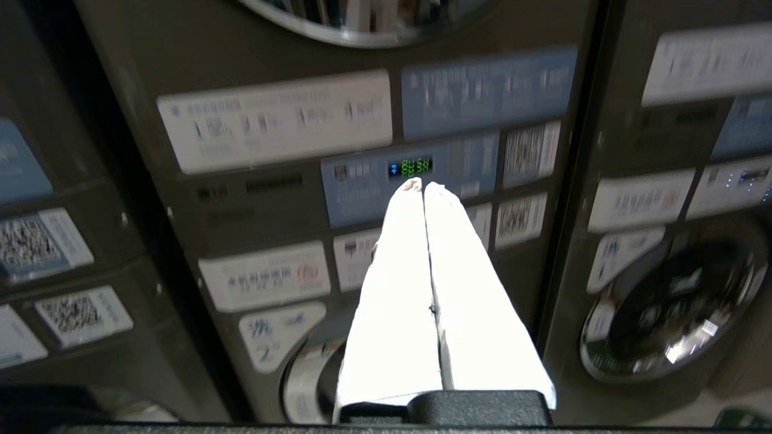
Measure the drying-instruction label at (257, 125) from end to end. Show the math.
Physical span ≈ 28.3 cm
Edge pixels: (168, 136), (391, 109)
Span in the image = sqrt((391 - 168)^2 + (136 - 109)^2) = 225 px
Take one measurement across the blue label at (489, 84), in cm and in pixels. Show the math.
Physical span ≈ 9.9 cm
Edge pixels: (486, 58), (494, 125)
Span in the image = sqrt((494 - 486)^2 + (125 - 58)^2) = 67 px
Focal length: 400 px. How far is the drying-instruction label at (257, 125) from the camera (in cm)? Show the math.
Depth = focal length * physical span / span in the image = 400 * 28.3 / 225 = 50.3 cm
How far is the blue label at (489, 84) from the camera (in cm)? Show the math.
Depth = focal length * physical span / span in the image = 400 * 9.9 / 67 = 59.1 cm
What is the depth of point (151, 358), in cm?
66.9
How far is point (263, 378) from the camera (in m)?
0.760
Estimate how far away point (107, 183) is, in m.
0.520
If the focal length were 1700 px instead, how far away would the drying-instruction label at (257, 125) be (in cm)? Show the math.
Depth = focal length * physical span / span in the image = 1700 * 28.3 / 225 = 213.8 cm
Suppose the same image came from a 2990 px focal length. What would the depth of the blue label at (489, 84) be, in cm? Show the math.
Depth = focal length * physical span / span in the image = 2990 * 9.9 / 67 = 441.8 cm
